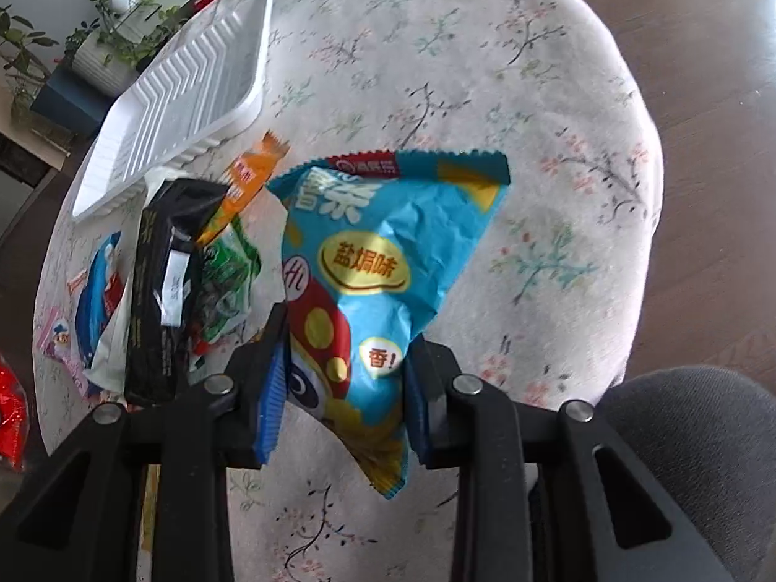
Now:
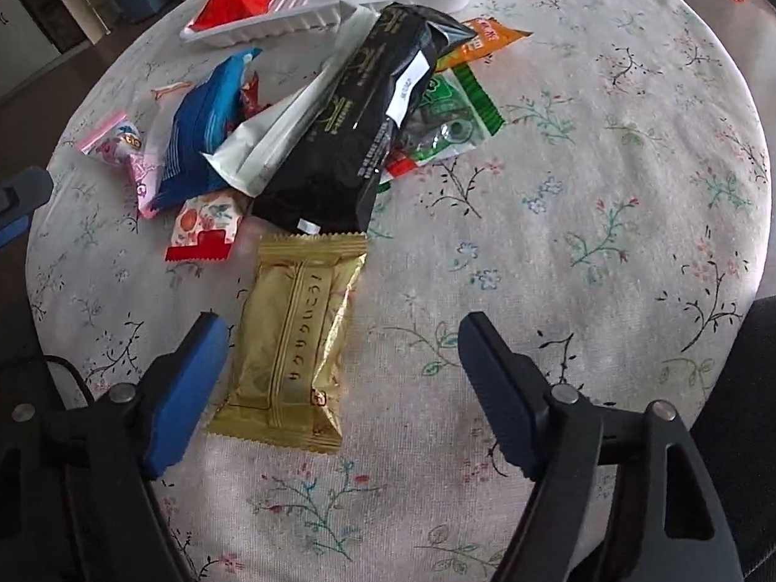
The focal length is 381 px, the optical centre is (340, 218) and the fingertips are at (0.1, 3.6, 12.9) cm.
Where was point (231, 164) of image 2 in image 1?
[101, 375]
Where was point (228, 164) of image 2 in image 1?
[101, 373]
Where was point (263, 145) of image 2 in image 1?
[113, 356]
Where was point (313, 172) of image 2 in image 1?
[140, 379]
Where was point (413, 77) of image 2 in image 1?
[178, 273]
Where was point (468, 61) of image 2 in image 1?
[238, 212]
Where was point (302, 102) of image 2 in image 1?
[121, 318]
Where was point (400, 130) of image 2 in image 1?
[194, 313]
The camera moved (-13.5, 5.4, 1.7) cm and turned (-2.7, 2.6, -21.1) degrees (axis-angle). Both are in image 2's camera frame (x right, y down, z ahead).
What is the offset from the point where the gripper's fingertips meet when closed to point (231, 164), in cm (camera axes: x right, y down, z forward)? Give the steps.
In image 1: (101, 375)
Lens distortion: too large to triangulate
Depth ≈ 17.4 cm
Right of the camera ≈ -5.2 cm
Down from the camera ≈ -2.6 cm
From the fingertips = (right, down, depth) - fingertips = (-5.2, -2.6, 17.4) - (0.1, 3.6, 12.9) = (-5.3, -6.2, 4.5) cm
Between the fingers? no
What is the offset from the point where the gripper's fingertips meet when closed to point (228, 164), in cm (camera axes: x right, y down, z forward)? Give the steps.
In image 1: (101, 373)
Lens distortion: too large to triangulate
Depth ≈ 17.3 cm
Right of the camera ≈ -5.3 cm
Down from the camera ≈ -2.6 cm
From the fingertips = (right, down, depth) - fingertips = (-5.3, -2.6, 17.3) - (0.1, 3.6, 12.9) = (-5.4, -6.2, 4.4) cm
Between the fingers? no
